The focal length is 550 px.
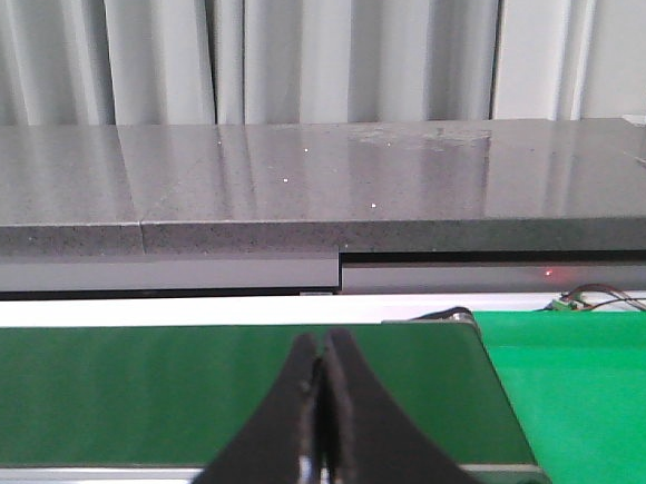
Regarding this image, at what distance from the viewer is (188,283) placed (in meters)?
0.64

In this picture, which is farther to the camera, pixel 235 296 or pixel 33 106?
pixel 33 106

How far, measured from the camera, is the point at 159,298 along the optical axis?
0.64 meters

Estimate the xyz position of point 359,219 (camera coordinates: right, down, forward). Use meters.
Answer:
(0.039, -0.024, 0.595)

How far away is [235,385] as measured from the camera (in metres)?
0.38

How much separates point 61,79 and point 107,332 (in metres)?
0.88

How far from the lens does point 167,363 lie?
0.40m

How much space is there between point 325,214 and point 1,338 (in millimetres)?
328

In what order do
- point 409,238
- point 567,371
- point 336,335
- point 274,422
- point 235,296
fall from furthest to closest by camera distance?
1. point 235,296
2. point 409,238
3. point 567,371
4. point 336,335
5. point 274,422

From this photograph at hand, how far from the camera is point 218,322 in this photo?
583mm

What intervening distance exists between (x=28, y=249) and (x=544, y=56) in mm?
969

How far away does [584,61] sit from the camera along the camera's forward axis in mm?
1060

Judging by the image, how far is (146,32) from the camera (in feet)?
3.57

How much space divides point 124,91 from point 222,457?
1.16m

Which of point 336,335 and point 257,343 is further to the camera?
point 257,343

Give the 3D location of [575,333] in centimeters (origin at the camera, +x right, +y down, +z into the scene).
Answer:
(23.6, 8.5, 52.2)

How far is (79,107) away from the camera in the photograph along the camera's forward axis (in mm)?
1143

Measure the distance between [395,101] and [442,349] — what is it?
2.648 feet

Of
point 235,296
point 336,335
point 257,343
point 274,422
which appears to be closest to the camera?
point 274,422

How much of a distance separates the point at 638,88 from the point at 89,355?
3.638ft

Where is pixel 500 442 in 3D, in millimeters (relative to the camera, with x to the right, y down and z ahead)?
(102, 115, 324)

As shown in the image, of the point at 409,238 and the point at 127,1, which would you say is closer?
the point at 409,238

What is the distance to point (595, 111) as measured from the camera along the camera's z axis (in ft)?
3.63
